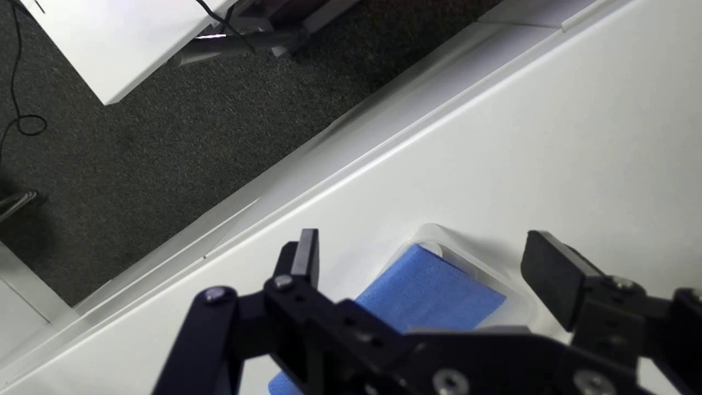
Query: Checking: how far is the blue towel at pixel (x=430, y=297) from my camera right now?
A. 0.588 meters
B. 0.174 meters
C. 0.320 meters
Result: C
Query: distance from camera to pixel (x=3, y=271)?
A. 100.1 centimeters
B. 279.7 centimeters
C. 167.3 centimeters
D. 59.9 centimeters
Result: C
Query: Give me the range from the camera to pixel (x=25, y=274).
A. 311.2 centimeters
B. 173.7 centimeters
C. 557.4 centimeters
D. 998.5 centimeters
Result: B
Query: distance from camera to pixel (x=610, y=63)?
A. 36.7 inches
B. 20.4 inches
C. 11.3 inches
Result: C
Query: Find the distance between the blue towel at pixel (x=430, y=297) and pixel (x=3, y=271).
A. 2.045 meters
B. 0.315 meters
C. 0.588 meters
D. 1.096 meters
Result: A
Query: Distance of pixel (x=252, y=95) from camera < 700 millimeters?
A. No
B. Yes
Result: A
